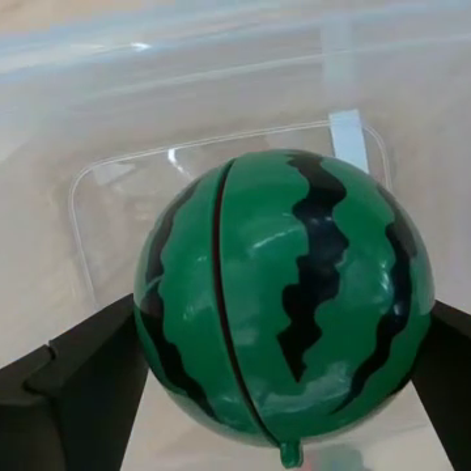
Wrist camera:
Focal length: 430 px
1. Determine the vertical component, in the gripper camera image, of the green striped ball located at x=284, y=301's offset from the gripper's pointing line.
Up by 0.020m
